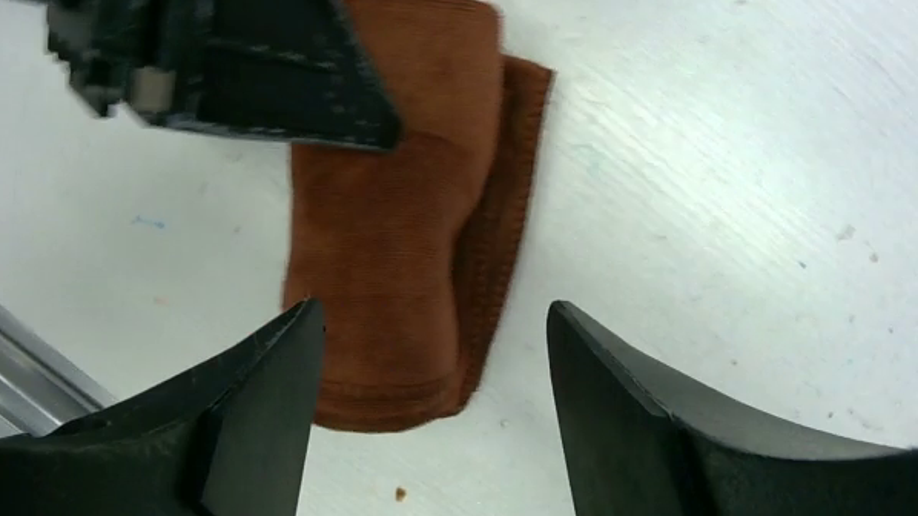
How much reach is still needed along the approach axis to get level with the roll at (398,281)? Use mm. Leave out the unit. 39
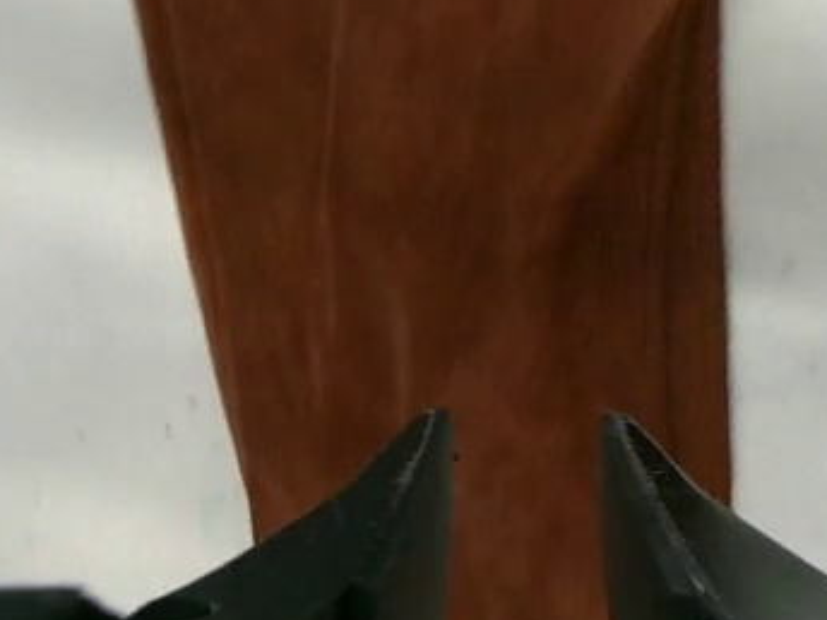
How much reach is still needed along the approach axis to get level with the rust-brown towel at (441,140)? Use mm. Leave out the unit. 96
